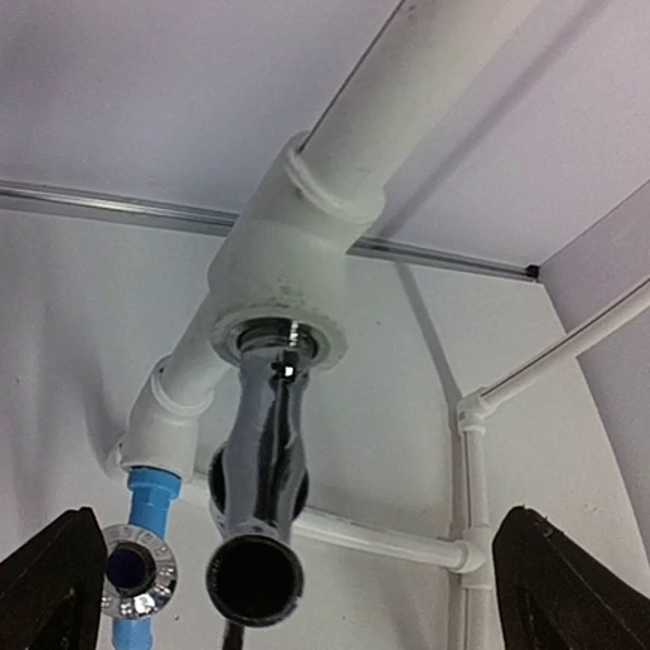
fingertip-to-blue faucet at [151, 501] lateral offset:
Left: 8 cm
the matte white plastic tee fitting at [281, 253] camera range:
13 cm
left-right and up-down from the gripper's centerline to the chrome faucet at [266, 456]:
Left: 1 cm, then up: 0 cm
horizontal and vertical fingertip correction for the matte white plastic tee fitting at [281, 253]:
Left: 1 cm, then up: 4 cm
